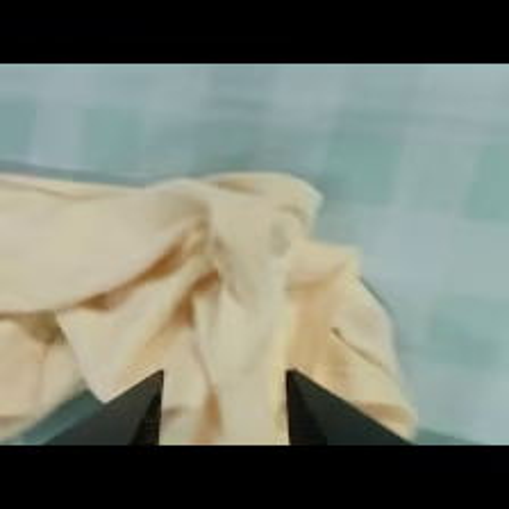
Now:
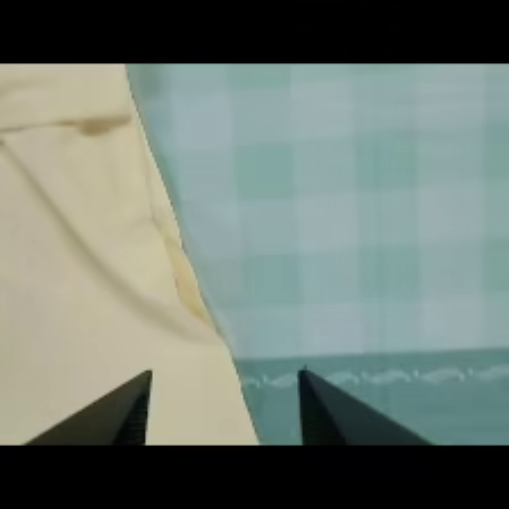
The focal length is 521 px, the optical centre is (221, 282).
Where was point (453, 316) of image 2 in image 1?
out of view
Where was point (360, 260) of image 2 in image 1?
out of view
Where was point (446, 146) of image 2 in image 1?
out of view
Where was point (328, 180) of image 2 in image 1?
out of view
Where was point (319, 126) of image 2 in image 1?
out of view
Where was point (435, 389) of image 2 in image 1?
out of view
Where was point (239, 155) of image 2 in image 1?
out of view
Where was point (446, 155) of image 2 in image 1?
out of view
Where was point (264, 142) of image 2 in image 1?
out of view
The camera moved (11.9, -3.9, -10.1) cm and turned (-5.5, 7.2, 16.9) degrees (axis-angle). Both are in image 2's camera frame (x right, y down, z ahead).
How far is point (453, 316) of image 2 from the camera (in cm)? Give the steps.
Match in image 1: out of view, so can't triangulate
Depth by eye ~ 37.1 cm
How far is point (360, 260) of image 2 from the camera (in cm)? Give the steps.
Match in image 1: out of view, so can't triangulate
Depth by eye ~ 37.0 cm
